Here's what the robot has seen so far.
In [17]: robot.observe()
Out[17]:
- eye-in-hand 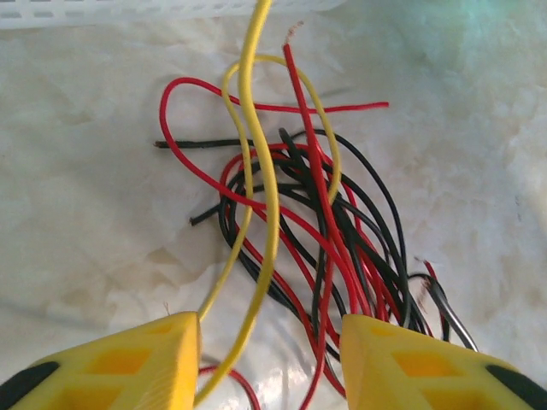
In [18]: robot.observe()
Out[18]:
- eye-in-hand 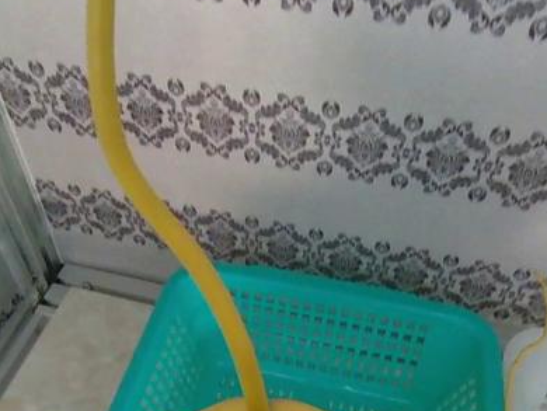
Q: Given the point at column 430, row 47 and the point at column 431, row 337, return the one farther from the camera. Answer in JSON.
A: {"result": "point at column 431, row 337"}
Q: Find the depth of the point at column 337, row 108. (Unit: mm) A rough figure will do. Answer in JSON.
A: {"result_mm": 406}
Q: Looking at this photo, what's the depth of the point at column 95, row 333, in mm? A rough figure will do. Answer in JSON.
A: {"result_mm": 530}
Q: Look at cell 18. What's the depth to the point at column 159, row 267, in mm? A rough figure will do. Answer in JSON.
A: {"result_mm": 586}
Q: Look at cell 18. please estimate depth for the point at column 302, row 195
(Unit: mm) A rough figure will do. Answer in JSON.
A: {"result_mm": 471}
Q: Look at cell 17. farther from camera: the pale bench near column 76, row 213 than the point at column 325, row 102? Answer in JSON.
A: {"result": false}
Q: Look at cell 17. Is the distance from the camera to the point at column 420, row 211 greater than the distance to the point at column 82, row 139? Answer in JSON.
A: {"result": true}
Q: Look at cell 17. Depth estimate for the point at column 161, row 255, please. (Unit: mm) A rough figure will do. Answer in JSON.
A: {"result_mm": 153}
